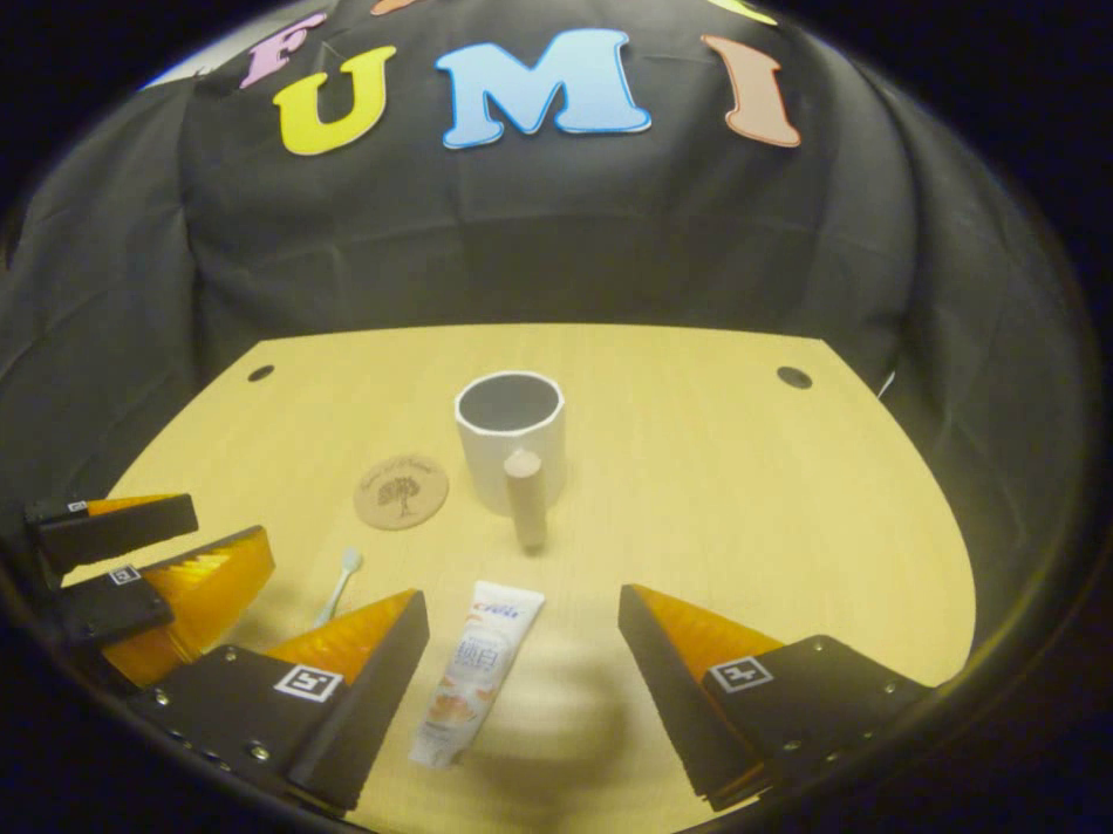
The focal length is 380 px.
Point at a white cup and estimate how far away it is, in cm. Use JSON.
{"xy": [506, 404], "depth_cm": 31.2}
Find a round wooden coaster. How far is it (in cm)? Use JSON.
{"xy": [403, 486], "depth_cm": 32.5}
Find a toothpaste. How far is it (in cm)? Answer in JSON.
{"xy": [502, 613], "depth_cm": 22.1}
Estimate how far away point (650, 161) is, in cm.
43.0
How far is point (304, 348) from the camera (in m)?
0.609
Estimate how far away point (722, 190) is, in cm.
43.9
